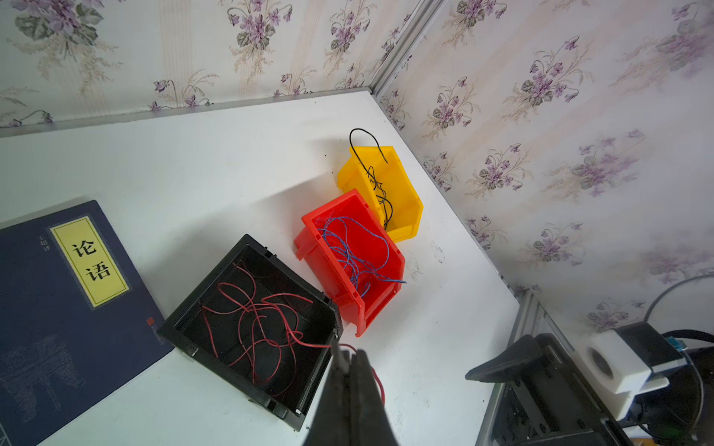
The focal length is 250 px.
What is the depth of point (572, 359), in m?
0.24
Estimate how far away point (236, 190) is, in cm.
39.6
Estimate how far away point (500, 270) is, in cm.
77.3
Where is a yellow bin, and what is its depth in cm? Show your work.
Position in the image: (406, 209)
Edge pixels: (349, 151), (420, 220)
Size in pixels = √((420 − 349)² + (220 − 151)²) = 99 px
Physical size ≈ 19.2 cm
Distance = focal length × physical size / size in pixels = 250 × 19.2 / 99 = 48.5 cm
